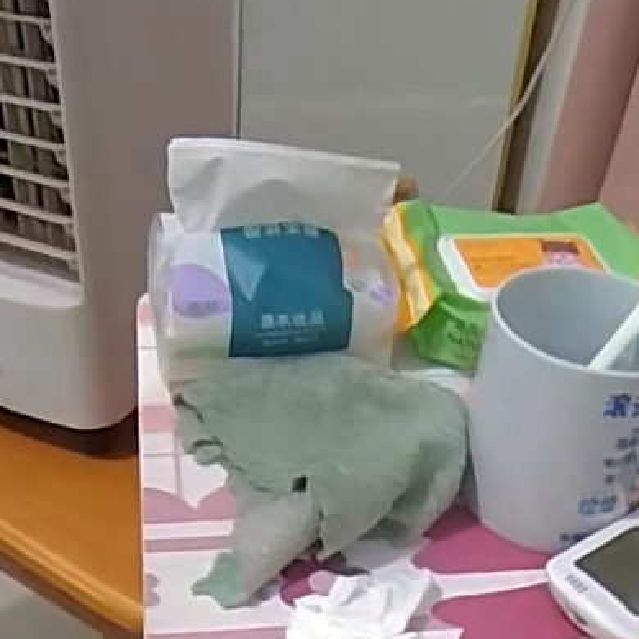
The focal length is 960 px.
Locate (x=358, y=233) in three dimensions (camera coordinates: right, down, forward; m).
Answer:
(0.020, -0.044, 0.505)

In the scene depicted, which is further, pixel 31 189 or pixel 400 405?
pixel 31 189

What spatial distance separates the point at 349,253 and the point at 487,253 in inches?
3.38

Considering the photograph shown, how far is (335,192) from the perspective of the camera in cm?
47.8

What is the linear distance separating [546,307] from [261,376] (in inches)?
5.62

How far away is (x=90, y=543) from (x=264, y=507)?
18.09 inches

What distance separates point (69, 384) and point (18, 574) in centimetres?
17.3

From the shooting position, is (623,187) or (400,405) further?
(623,187)

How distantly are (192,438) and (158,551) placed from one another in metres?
0.07

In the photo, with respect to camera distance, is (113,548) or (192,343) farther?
(113,548)

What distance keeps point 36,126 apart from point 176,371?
0.34 metres

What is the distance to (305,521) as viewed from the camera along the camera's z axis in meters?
0.38

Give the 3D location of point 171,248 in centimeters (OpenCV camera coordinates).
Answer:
(-7.6, -3.6, 49.6)

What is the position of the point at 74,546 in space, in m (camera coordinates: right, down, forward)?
(-0.209, 0.194, 0.809)

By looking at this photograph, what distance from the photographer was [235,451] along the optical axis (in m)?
0.44

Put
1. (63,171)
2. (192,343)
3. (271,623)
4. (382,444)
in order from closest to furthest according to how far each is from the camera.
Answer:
1. (271,623)
2. (382,444)
3. (192,343)
4. (63,171)

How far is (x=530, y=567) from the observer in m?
0.40

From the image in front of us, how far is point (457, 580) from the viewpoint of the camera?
0.39 metres

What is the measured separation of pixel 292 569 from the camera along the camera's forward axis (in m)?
0.39

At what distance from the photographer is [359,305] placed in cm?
48.4

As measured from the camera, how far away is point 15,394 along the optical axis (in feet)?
2.84

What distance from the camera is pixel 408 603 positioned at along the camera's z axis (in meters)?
0.37

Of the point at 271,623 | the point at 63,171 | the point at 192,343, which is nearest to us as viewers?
the point at 271,623
